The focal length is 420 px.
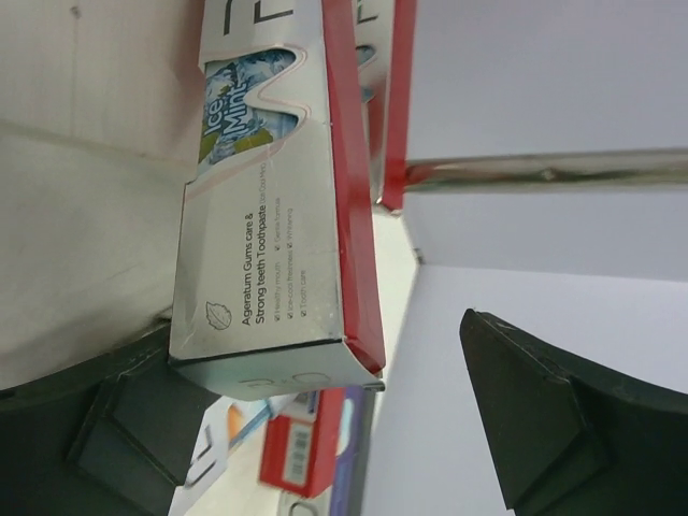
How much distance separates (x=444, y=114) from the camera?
504mm

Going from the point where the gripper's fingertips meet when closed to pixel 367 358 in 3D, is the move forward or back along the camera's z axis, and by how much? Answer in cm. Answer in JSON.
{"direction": "back", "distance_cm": 5.6}

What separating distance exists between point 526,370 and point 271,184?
7.3cm

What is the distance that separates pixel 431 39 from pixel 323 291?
43.2 cm

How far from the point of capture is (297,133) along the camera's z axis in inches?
4.27

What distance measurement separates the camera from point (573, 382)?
0.079 metres

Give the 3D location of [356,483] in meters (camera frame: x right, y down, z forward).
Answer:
(0.014, 0.219, 0.406)

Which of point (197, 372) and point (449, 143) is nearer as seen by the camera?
point (197, 372)

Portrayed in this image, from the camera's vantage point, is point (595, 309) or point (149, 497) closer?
point (149, 497)

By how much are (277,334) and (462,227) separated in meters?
0.608

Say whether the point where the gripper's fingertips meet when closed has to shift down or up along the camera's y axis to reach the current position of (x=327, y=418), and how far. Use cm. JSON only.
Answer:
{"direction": "down", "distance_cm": 11.1}

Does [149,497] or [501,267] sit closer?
[149,497]

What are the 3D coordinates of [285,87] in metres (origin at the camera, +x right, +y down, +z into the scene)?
(-0.016, -0.047, 0.116)

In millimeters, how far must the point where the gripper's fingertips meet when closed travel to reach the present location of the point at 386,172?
124

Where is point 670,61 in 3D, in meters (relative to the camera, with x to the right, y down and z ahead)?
(0.297, -0.176, 0.379)

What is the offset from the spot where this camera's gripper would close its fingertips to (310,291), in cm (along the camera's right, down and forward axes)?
(-0.4, -1.1, -5.9)

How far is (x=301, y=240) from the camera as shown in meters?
0.095

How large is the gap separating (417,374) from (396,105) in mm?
485

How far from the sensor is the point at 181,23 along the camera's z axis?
0.163 metres

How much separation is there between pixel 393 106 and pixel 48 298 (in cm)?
20.6

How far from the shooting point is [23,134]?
0.119 m

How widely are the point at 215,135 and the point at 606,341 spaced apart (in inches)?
25.15

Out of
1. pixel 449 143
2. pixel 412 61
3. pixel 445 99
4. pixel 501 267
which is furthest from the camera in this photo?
pixel 501 267

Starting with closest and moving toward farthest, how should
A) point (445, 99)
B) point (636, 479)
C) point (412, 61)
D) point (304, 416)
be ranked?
point (636, 479)
point (412, 61)
point (304, 416)
point (445, 99)

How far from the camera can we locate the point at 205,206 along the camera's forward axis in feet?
0.353

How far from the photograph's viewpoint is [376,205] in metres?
0.248

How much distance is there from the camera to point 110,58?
13.8 centimetres
